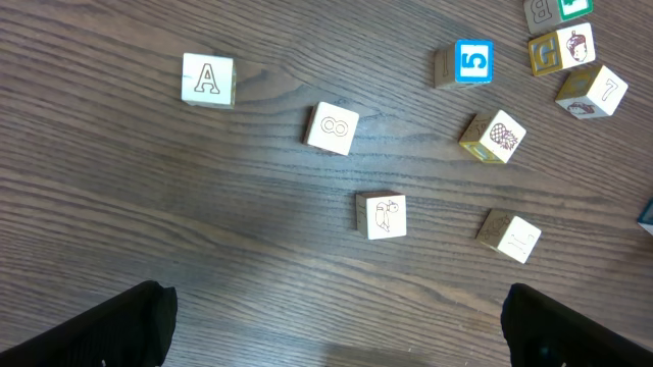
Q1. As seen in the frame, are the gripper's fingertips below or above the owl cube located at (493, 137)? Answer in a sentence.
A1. The gripper's fingertips appear below the owl cube located at (493, 137) in the frame.

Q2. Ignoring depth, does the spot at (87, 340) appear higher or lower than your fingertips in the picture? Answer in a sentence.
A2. The spot at (87, 340) is lower in the picture.

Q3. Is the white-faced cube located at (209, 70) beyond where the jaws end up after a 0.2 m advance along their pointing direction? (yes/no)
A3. No

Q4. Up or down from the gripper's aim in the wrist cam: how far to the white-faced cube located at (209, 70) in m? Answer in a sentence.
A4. In the tool frame, the up-or-down offset from the tool line to the white-faced cube located at (209, 70) is 0.045 m up.

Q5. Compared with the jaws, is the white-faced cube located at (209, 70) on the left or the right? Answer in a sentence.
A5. Measured against the claw, the white-faced cube located at (209, 70) lies left.

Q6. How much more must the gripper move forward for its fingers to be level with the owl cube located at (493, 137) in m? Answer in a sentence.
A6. Counting only the direction the gripper points, the owl cube located at (493, 137) is ahead of the jaw tips by 0.170 m.

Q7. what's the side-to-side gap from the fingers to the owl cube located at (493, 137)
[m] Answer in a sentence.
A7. The lateral shift required before the jaws line up with the owl cube located at (493, 137) is 0.126 m right.

